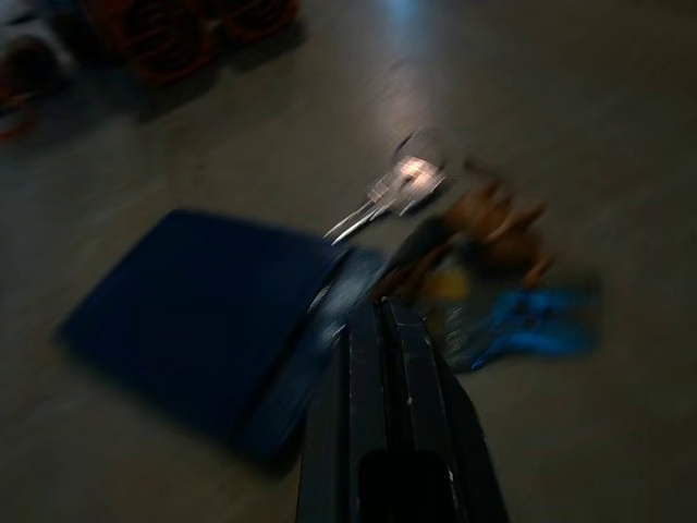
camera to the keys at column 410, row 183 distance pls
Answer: approximately 19.0 cm
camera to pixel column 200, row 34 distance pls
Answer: approximately 34.9 cm
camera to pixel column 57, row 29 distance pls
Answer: approximately 41.2 cm
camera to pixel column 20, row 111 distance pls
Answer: approximately 39.3 cm
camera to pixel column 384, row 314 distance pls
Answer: approximately 9.7 cm
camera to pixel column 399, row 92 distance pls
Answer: approximately 24.6 cm
